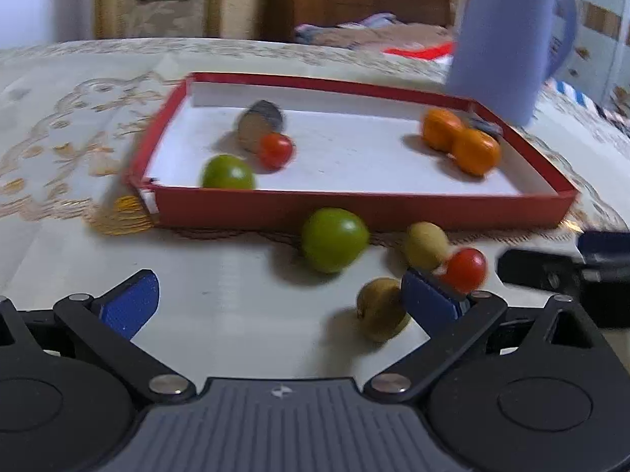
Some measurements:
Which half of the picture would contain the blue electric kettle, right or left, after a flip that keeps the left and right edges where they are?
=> right
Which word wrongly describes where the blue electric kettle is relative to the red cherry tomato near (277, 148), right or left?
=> left
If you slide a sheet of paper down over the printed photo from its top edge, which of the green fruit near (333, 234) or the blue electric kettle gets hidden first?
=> the blue electric kettle
